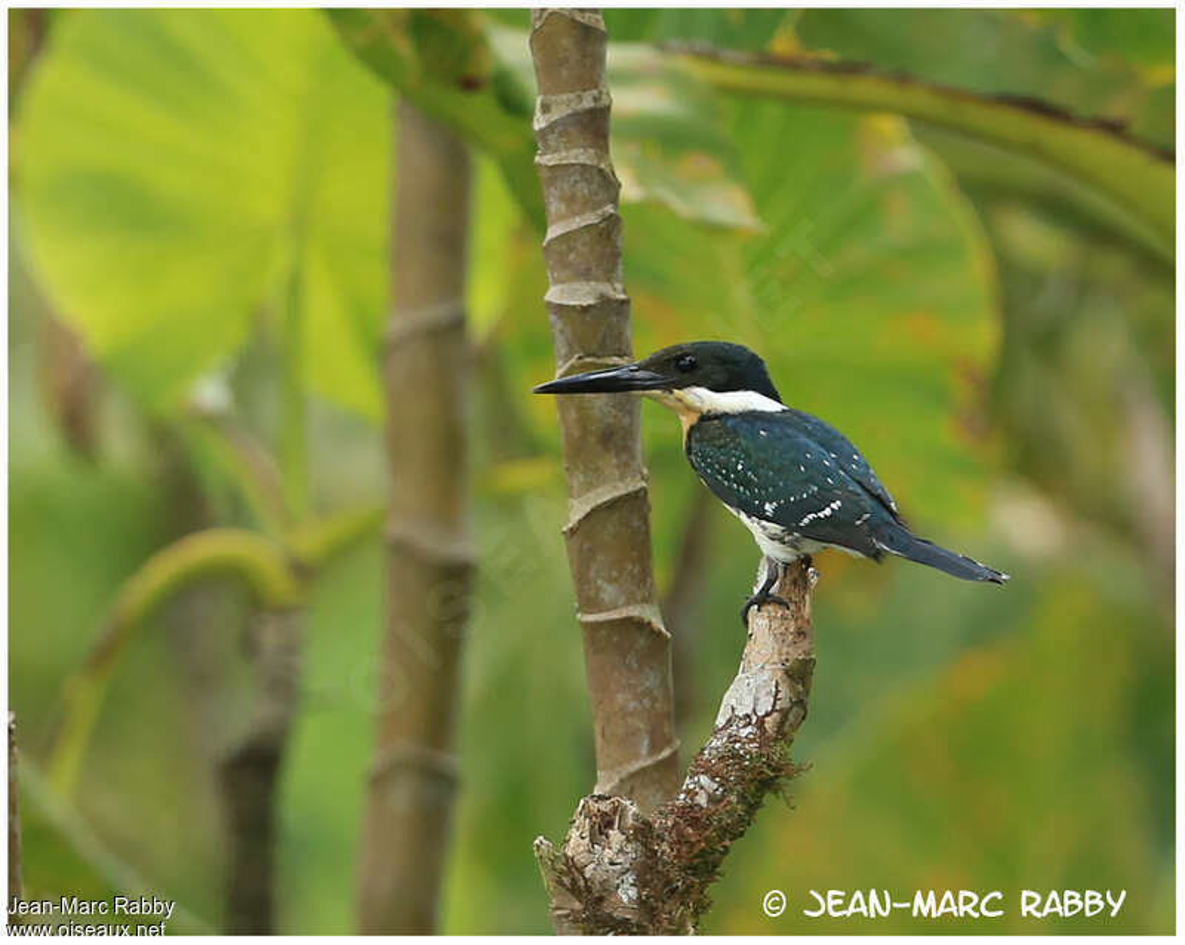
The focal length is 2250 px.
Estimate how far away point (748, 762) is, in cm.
65.6
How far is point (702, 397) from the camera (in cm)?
76.1
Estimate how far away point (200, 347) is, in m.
1.281
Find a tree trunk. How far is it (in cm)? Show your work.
Position in the image: (418, 535)
Edge pixels: (406, 932), (430, 120)
Size in pixels = √((430 − 406)² + (932 − 120)²) = 812 px
Actual size ≈ 38.4 cm
Depth = focal length × actual size / size in pixels = 2250 × 38.4 / 812 = 106.4 cm
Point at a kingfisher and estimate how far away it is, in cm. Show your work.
Position in the image: (770, 461)
Edge pixels: (633, 363), (1002, 581)
Size in pixels = √((1002 − 633)² + (581 − 363)²) = 429 px
Actual size ≈ 14.4 cm
Depth = focal length × actual size / size in pixels = 2250 × 14.4 / 429 = 75.5 cm
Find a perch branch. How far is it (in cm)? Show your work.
Position in the image: (710, 796)
Edge pixels: (585, 932), (813, 573)
Size in pixels = √((813 − 585)² + (932 − 573)²) = 425 px
Actual size ≈ 12.4 cm
Depth = focal length × actual size / size in pixels = 2250 × 12.4 / 425 = 65.6 cm
